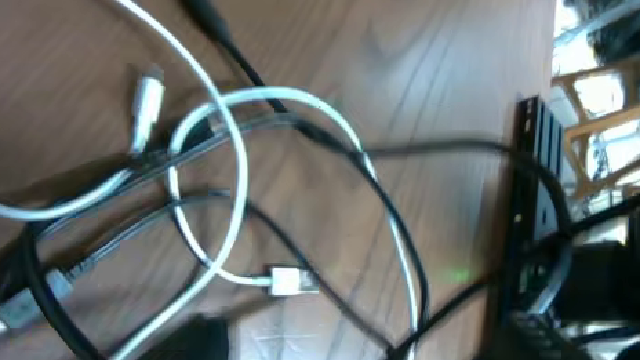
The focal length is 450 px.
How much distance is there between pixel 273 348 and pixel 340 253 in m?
0.065

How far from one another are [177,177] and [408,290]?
0.162 meters

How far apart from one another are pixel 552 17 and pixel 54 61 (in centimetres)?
62.3

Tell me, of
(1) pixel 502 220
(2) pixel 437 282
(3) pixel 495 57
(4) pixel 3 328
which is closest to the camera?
(4) pixel 3 328

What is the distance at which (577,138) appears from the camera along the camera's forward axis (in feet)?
5.828

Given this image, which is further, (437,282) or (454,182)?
(454,182)

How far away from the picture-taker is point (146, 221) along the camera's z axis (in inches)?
7.73

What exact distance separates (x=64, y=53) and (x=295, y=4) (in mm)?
138

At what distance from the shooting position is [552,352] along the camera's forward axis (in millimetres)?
72

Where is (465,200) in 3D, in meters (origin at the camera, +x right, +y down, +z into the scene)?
(0.117, 0.017, 0.352)

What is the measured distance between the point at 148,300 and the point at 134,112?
8.0 cm

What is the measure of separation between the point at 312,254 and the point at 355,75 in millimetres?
128

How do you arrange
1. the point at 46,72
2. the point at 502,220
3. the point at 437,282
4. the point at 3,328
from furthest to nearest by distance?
1. the point at 502,220
2. the point at 437,282
3. the point at 46,72
4. the point at 3,328

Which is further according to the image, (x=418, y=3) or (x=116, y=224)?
(x=418, y=3)

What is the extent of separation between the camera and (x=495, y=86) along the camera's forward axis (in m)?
0.434

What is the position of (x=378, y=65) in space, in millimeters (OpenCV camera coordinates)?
(43, -83, 321)

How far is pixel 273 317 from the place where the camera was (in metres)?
0.224

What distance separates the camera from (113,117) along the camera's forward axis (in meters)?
0.198

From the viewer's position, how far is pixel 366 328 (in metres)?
0.258

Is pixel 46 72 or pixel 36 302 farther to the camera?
pixel 46 72

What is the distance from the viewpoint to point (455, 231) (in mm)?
334

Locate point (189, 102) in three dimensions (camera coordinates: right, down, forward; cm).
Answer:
(-6.2, -3.7, 22.2)

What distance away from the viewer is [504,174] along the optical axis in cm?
40.4
